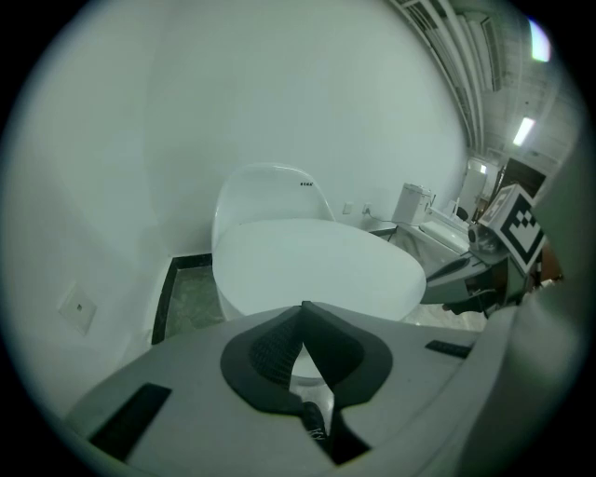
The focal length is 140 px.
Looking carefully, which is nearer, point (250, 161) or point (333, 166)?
point (250, 161)

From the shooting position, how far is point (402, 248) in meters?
1.019

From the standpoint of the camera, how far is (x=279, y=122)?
568mm

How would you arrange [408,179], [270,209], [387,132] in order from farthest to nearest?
[408,179] > [387,132] > [270,209]

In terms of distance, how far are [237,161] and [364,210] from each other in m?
1.003

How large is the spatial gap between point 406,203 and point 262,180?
38.25 inches

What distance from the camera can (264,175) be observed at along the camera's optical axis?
1.349ft

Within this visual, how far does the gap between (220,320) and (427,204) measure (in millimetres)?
1466

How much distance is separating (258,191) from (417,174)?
5.809 feet

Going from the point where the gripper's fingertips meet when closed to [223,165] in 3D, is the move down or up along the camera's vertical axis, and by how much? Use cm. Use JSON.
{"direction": "up", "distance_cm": 38.7}

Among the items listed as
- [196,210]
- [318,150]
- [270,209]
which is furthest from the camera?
[318,150]

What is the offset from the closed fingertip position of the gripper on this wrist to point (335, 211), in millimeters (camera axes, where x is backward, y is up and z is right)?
(-874, 238, 257)

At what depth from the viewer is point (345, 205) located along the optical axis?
995mm

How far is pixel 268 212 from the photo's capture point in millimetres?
447

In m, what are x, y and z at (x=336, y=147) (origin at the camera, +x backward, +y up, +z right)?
(-0.748, 0.538, 0.227)

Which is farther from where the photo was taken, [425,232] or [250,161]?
[425,232]

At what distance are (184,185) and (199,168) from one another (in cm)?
11.1

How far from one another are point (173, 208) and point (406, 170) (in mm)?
1851

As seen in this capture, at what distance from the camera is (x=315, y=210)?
0.510 metres

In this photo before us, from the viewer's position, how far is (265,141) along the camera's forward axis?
59.2 centimetres

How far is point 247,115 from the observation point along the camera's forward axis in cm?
49.5

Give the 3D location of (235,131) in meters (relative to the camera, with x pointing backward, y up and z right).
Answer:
(-0.515, 0.475, -0.290)

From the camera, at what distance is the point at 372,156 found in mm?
877

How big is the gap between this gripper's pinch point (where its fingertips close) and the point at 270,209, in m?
0.380

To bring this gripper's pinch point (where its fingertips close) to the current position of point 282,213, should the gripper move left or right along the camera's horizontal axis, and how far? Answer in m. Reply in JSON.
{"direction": "left", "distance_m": 0.064}

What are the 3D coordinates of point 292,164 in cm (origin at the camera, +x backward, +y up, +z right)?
(-70.2, 38.8, -3.3)
